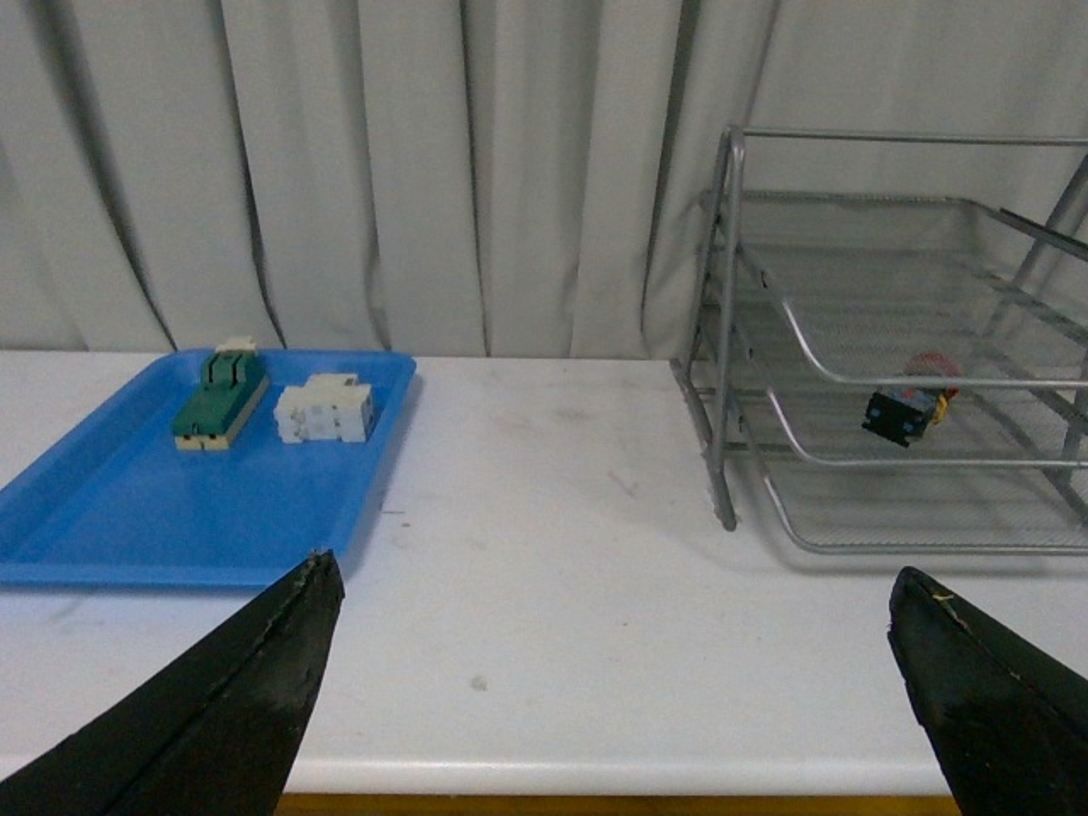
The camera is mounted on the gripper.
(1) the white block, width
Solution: 8.5 centimetres
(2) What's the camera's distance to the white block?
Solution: 59.2 centimetres
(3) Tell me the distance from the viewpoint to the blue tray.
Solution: 54.7 centimetres
